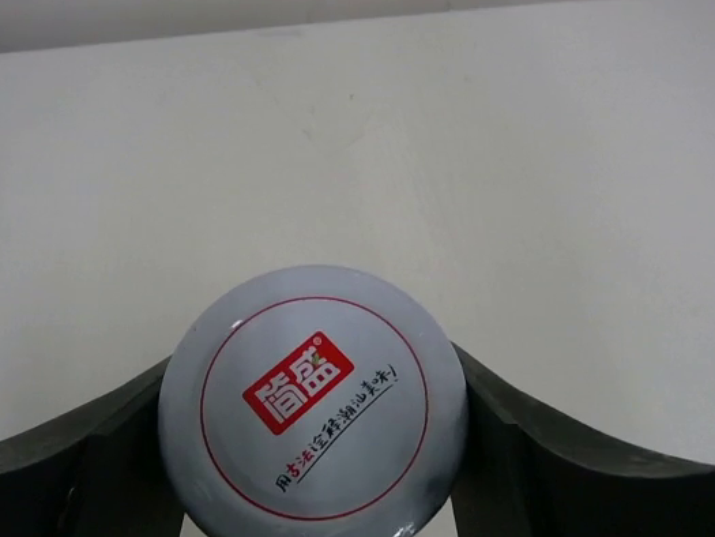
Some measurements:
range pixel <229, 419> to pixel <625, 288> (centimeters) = 19.4
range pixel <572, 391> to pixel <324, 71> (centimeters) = 20.7
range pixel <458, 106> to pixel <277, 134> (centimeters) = 9.7
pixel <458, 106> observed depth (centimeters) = 28.9
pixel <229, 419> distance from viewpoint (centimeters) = 9.8
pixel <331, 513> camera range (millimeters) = 92
